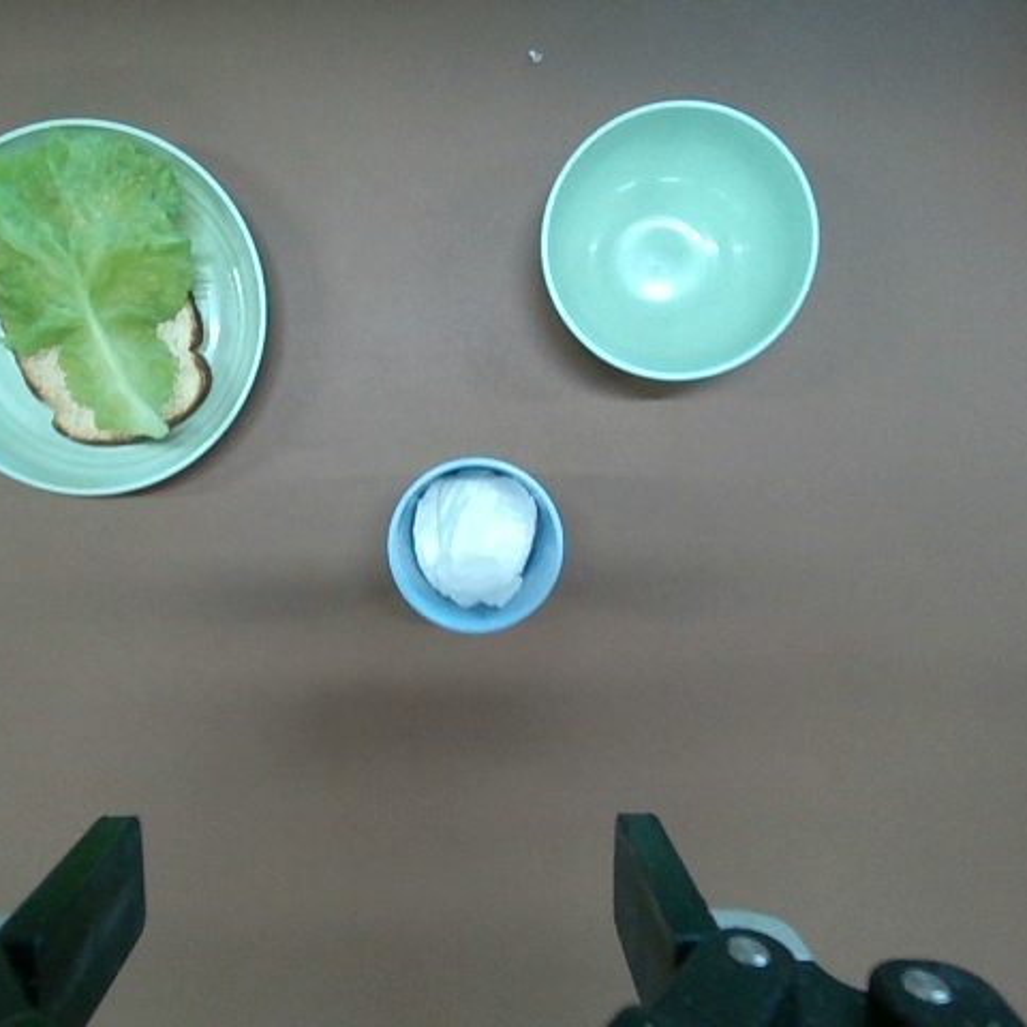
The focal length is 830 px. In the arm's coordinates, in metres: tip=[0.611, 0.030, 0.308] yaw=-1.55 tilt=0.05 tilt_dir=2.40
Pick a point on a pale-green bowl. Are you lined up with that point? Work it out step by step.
Pale-green bowl: at (679, 240)
Going straight down, the gripper lands at: (429, 586)
Gap right in the image: about 0.136 m
Gap up in the image: about 0.175 m
Image right, in the arm's axes = (cos(yaw), sin(yaw)) = (cos(-1.55), sin(-1.55)) = (0.021, -1.000)
Image up, in the arm's axes = (-sin(yaw), cos(yaw)) = (1.000, 0.021)
Move = gap right * image right + gap up * image up = 0.136 * (0.021, -1.000) + 0.175 * (1.000, 0.021) = (0.178, -0.132) m
Goal = tip + move = (0.611, 0.030) + (0.178, -0.132) = (0.789, -0.102) m
Length of the move = sqrt(0.178^2 + (-0.132)^2) = 0.222 m
Lined up (within 0.02 m)? 0.222 >= 0.02, so no
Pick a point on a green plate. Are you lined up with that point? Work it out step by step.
Green plate: at (223, 225)
Going straight down, the gripper lands at: (429, 586)
Gap right in the image: about -0.111 m
Gap up in the image: about 0.189 m
Image right, in the arm's axes = (cos(yaw), sin(yaw)) = (cos(-1.55), sin(-1.55)) = (0.021, -1.000)
Image up, in the arm's axes = (-sin(yaw), cos(yaw)) = (1.000, 0.021)
Move = gap right * image right + gap up * image up = -0.111 * (0.021, -1.000) + 0.189 * (1.000, 0.021) = (0.187, 0.115) m
Goal = tip + move = (0.611, 0.030) + (0.187, 0.115) = (0.798, 0.145) m
Length of the move = sqrt(0.187^2 + 0.115^2) = 0.220 m
Lined up (within 0.02 m)? 0.220 >= 0.02, so no
